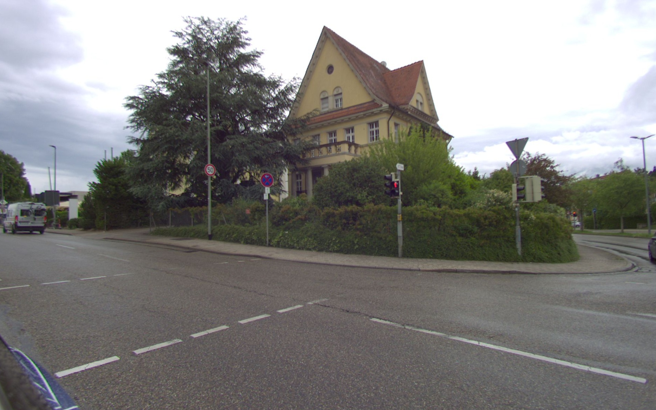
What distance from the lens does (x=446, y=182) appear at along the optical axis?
17007mm

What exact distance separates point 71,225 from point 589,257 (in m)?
40.3

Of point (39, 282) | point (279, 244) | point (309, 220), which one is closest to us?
point (39, 282)

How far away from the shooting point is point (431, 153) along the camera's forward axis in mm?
16677

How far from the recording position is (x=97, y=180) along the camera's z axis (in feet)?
90.5

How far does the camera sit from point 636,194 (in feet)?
112

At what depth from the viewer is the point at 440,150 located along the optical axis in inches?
651

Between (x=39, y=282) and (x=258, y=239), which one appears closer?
(x=39, y=282)

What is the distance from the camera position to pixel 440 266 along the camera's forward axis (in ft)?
34.5

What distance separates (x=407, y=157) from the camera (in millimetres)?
16761

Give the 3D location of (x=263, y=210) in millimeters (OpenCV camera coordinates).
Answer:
(-2830, 212, 15218)

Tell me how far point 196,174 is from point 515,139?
17138 mm

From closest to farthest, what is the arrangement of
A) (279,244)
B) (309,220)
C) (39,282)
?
(39,282) < (279,244) < (309,220)

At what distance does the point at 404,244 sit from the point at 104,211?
26.0 meters

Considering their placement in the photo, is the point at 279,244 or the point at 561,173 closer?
the point at 279,244

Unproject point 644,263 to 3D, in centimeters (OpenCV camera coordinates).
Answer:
(1283, 231, 1450)

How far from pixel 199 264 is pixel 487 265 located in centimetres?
889

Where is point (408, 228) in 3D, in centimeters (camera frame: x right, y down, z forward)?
(329, 93, 1436)

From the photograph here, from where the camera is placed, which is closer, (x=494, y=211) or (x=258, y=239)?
(x=494, y=211)

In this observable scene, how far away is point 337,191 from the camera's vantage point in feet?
49.1

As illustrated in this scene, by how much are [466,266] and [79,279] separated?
33.3ft

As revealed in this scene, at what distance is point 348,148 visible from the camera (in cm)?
2735

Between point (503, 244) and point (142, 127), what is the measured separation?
22340 millimetres
